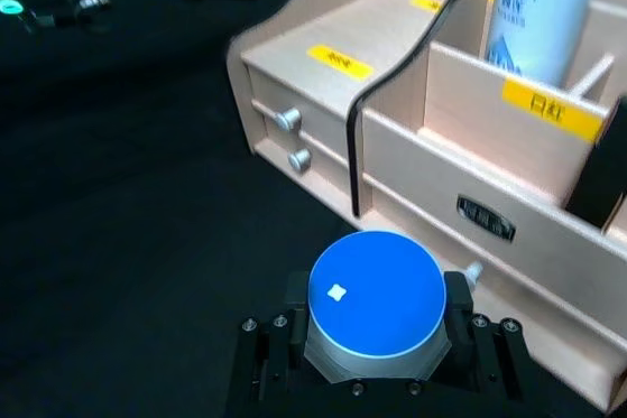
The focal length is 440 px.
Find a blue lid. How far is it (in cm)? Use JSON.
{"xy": [377, 289], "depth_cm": 15.1}
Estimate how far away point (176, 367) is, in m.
0.224
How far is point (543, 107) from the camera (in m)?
0.216
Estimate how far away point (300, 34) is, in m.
0.309
